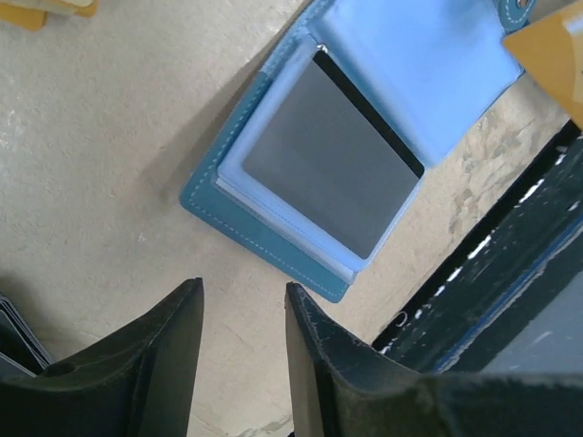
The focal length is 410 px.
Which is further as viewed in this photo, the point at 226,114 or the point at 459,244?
the point at 459,244

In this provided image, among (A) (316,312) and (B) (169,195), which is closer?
(A) (316,312)

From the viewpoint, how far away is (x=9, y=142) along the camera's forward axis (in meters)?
0.13

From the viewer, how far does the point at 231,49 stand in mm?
150

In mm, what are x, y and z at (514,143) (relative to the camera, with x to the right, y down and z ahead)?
(124, -42, 236)

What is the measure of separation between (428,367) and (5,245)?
0.914 ft

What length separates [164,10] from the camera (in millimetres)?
135

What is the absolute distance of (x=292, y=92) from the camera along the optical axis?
150 millimetres

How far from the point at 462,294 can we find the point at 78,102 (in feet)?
0.82

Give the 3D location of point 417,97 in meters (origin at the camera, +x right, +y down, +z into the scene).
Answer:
(0.055, -0.053, 0.181)

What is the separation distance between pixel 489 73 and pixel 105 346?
0.20 meters

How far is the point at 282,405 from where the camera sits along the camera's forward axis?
26.6 cm

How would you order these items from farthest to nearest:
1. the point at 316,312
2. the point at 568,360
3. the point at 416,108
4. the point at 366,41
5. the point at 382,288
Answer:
the point at 568,360, the point at 382,288, the point at 416,108, the point at 366,41, the point at 316,312

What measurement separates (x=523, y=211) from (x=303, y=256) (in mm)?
163

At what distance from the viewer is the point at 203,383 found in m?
0.23

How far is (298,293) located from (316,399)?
57 millimetres

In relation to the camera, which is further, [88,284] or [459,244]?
[459,244]

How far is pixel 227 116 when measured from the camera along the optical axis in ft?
0.53

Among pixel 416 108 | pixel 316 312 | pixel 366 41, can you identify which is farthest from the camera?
pixel 416 108

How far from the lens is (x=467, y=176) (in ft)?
0.76

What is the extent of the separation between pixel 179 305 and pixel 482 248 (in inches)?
8.51

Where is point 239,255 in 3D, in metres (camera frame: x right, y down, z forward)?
(-0.025, 0.018, 0.195)

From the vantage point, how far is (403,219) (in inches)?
9.01
